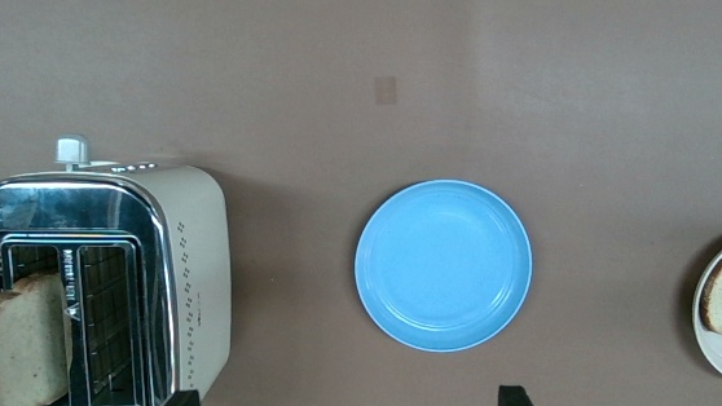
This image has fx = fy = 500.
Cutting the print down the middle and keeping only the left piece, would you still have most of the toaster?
Yes
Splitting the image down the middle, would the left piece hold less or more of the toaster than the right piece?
More
